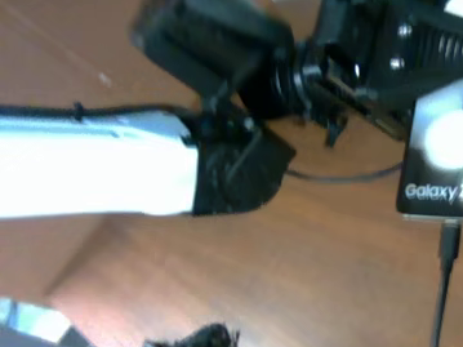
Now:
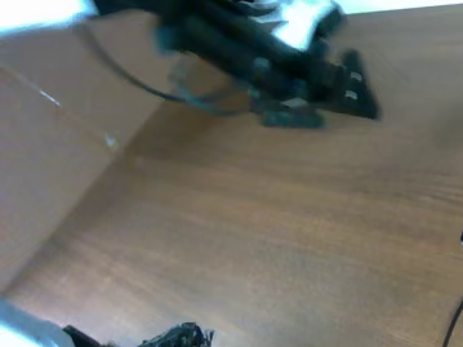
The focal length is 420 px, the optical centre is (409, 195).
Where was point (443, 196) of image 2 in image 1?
out of view
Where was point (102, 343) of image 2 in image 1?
[158, 340]
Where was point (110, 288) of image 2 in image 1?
[163, 281]
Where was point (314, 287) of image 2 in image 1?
[379, 304]
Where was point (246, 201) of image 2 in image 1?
[302, 199]
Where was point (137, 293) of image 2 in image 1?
[191, 290]
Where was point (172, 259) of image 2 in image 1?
[225, 257]
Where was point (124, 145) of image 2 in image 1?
hidden
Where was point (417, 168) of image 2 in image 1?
out of view
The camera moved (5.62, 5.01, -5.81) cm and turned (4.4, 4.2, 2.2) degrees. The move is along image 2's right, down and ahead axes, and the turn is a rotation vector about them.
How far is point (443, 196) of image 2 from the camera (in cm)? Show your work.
In image 1: out of view, so can't triangulate
Estimated depth ≈ 53.7 cm
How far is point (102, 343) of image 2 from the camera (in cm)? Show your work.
In image 1: (158, 340)
Lens distortion: small
Without the rotation = (158, 340) rotated by (-4.4, -4.2, -2.2) degrees = (112, 397)
Parallax in y = 397 - 343 = 54 px
Pixels from centre = 397 - 195 = 202 px
Depth = (focal length · move down - pixels from centre · move ahead) / parallax = (420 · 5.01 - 202 · (-5.81)) / 54 = (2104.2 - (-1173.62)) / 54 = 3277.82 / 54 = 60.7 cm
